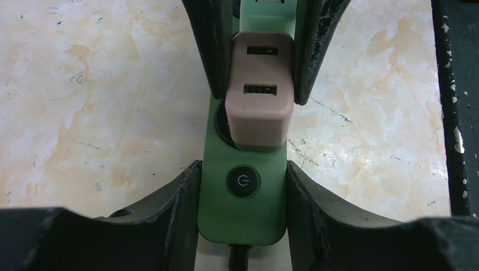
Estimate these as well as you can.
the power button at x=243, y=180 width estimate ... 1.6cm.
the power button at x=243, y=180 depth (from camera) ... 12.4cm.
